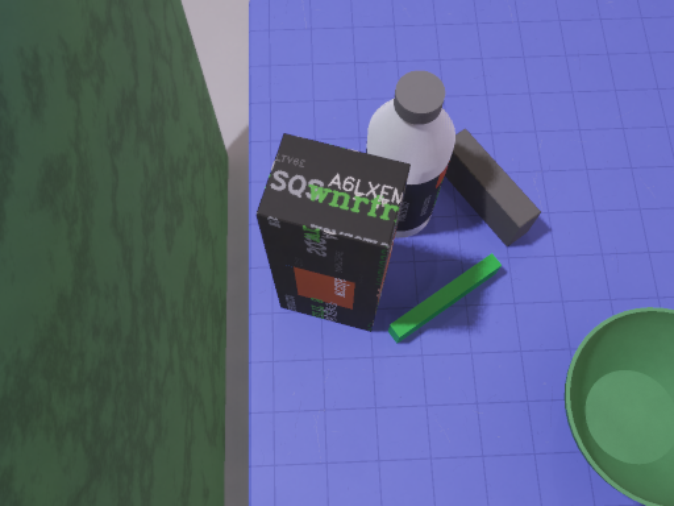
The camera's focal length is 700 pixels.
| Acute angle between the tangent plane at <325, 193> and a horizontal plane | 0° |
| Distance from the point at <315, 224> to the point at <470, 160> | 21.5 cm |
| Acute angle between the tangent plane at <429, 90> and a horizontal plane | 0° |
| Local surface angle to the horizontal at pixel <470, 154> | 0° |
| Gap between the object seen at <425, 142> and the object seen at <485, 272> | 5.2 cm |
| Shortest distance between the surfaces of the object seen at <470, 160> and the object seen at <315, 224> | 9.0 cm |
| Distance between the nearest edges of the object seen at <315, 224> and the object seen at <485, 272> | 1.2 cm |
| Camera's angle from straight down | 20° |
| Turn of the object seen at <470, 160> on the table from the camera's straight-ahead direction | 37° |
